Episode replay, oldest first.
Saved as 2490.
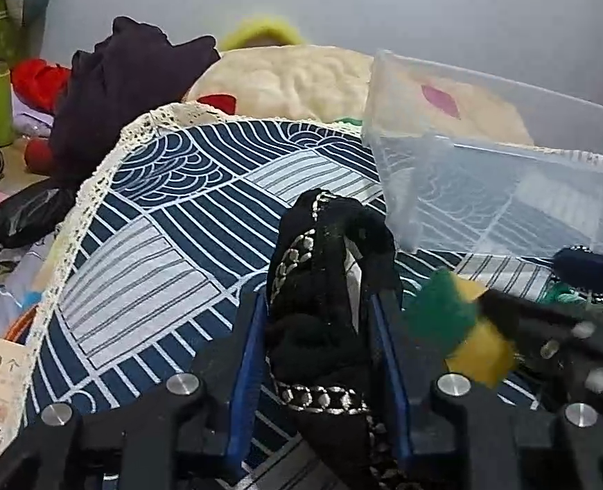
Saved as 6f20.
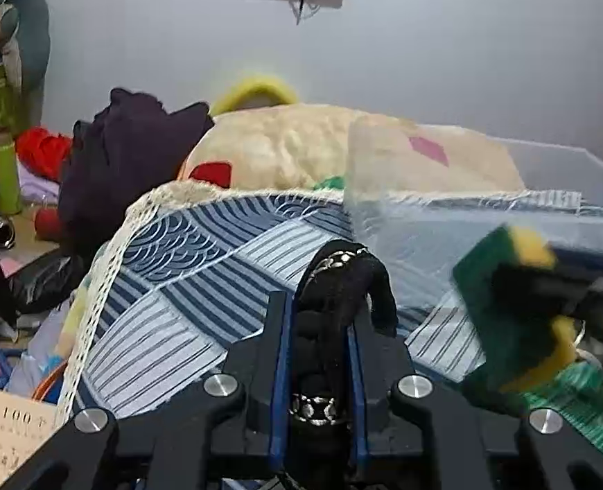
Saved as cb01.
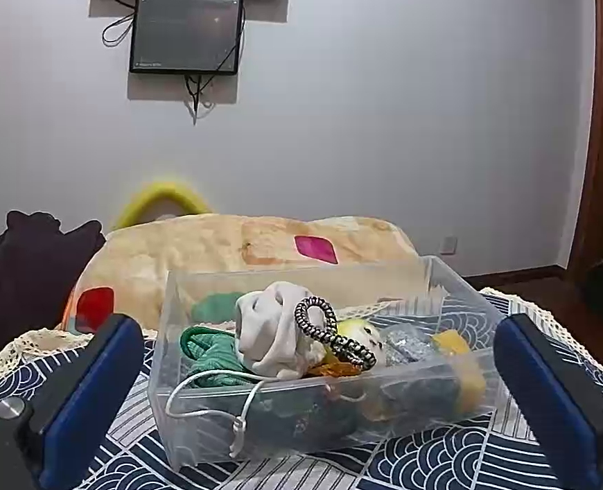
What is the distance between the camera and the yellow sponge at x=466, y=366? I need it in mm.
roughly 262 millimetres

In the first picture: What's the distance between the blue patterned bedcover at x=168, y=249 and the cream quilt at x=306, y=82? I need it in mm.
roughly 567 millimetres

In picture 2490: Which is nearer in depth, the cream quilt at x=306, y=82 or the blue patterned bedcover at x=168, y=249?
the blue patterned bedcover

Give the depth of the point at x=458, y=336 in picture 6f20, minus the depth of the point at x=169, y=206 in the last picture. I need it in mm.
-1317 millimetres

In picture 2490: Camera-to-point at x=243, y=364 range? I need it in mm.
roughly 90 millimetres

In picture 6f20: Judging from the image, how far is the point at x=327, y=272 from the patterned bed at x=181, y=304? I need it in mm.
roughly 168 millimetres

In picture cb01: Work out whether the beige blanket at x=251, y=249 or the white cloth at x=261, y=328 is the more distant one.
the beige blanket

